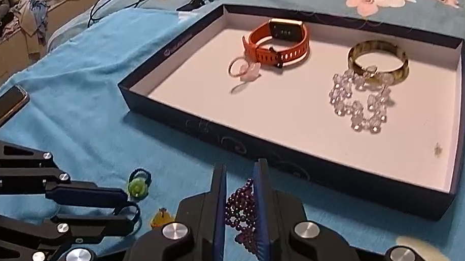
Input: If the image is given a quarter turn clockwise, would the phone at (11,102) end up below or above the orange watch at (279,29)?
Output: above
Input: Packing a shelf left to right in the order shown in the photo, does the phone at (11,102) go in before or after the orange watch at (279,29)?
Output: before
